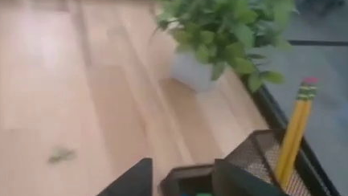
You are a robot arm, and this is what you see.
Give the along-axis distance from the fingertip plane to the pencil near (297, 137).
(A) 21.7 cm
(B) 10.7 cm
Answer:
(B) 10.7 cm
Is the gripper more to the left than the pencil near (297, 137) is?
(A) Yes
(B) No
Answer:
(A) Yes
